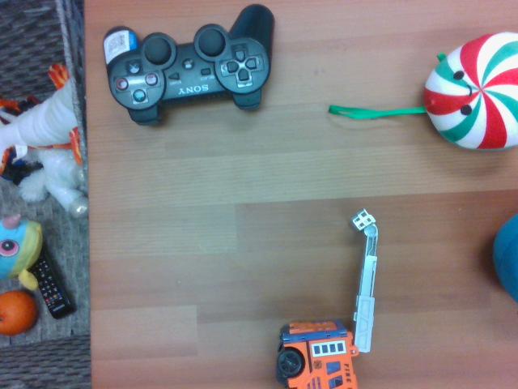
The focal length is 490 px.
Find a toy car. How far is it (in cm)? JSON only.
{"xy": [317, 364], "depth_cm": 40.1}
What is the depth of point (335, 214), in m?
0.470
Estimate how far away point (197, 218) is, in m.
0.472
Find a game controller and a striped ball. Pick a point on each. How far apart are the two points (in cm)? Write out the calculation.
Game controller: pixel (191, 67), depth: about 43.4 cm
Striped ball: pixel (473, 91), depth: about 40.7 cm
Difference across the image: about 23.8 cm
Depth difference = 43.4 - 40.7 = 2.7 cm
Total distance = sqrt(difference across the image^2 + depth difference^2) = sqrt(23.8^2 + 2.7^2) = 24.0 cm
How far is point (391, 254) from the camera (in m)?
0.465
